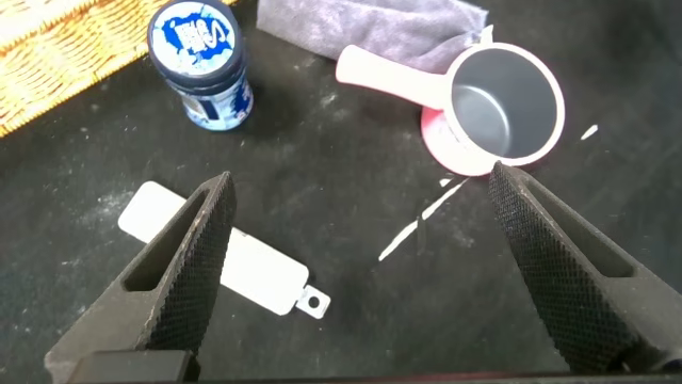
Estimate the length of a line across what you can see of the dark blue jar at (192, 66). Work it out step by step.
Actual size ~ 4.4 cm
Edges: (160, 72), (245, 58)
Size in pixels = sqrt((245 - 160)**2 + (72 - 58)**2) = 86 px
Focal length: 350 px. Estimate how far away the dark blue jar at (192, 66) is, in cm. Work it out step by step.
Depth = focal length * actual size / size in pixels = 350 * 4.4 / 86 = 17.9 cm
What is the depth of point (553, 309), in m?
0.09
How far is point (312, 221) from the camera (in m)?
0.25
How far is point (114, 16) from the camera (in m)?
0.21
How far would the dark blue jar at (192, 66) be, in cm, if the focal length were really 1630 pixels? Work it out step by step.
Depth = focal length * actual size / size in pixels = 1630 * 4.4 / 86 = 83.4 cm
